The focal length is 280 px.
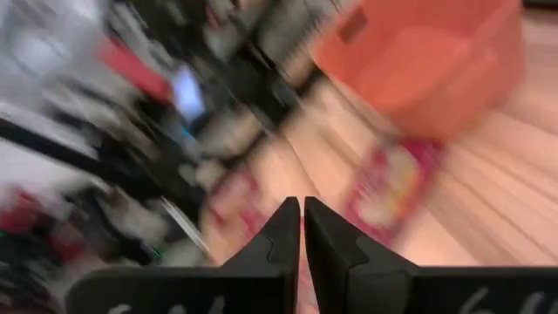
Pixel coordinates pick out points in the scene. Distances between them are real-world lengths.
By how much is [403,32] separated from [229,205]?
0.51m

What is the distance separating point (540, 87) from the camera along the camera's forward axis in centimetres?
31.8

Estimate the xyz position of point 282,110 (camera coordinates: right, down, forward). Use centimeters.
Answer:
(1.3, -11.8, 69.3)

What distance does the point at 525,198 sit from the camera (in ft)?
0.92

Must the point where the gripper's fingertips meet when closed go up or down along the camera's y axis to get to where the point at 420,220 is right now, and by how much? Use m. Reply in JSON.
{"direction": "down", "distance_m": 0.057}

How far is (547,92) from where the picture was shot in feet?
1.02

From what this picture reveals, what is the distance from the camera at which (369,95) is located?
0.50m

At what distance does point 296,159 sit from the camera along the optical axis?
0.59 metres

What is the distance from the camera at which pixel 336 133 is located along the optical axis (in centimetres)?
53.6

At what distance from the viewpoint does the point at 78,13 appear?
2.35m

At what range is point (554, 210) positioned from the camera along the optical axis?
26.1cm

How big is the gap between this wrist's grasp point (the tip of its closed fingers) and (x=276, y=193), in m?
0.48

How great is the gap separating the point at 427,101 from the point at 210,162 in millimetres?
688

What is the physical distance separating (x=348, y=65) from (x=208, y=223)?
505mm

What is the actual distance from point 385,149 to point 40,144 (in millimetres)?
674

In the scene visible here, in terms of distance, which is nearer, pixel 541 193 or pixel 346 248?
pixel 346 248

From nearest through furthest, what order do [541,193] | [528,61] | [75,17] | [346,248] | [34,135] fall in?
[346,248] < [541,193] < [528,61] < [34,135] < [75,17]

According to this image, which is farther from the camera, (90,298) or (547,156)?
(547,156)

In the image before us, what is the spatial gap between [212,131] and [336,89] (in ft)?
1.81

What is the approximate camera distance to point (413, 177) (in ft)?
1.20

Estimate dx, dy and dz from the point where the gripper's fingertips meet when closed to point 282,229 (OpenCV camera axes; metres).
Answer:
(-0.009, 0.001, -0.033)

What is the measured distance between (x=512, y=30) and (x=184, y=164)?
722mm

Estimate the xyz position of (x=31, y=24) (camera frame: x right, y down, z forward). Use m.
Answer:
(-1.983, -1.083, 2.265)

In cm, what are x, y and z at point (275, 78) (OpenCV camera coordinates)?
(-0.2, -19.3, 67.7)

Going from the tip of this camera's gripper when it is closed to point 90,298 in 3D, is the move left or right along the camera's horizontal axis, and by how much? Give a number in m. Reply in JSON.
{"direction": "left", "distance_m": 0.034}

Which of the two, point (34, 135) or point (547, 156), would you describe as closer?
point (547, 156)

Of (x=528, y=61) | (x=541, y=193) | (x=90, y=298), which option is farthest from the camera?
(x=528, y=61)
